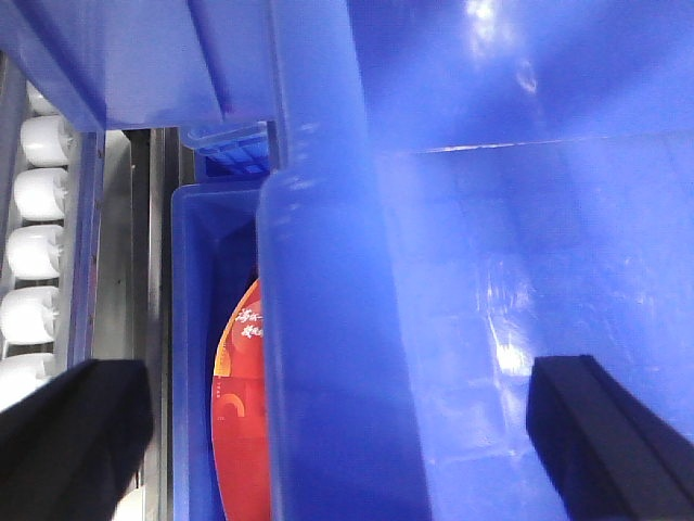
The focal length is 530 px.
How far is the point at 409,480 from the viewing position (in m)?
0.083

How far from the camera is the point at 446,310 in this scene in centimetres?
27.5

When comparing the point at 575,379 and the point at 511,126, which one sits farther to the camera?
the point at 511,126

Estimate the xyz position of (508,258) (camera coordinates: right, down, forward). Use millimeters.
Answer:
(93, 11, 284)

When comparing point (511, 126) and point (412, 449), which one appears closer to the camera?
point (412, 449)

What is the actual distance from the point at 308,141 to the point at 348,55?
27mm

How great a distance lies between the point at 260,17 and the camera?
0.218 meters

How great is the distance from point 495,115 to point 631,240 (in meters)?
0.104

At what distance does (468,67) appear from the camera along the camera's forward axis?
0.236 m

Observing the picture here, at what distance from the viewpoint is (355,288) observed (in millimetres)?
97

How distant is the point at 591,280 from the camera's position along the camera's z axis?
284 mm

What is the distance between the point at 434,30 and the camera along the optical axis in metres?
0.216

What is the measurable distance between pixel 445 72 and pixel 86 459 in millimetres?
206

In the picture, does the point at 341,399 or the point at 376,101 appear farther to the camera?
the point at 376,101

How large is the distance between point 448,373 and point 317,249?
189 millimetres

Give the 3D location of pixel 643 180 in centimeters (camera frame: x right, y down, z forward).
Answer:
(17.3, -3.3, 30.1)

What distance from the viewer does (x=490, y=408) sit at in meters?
0.262
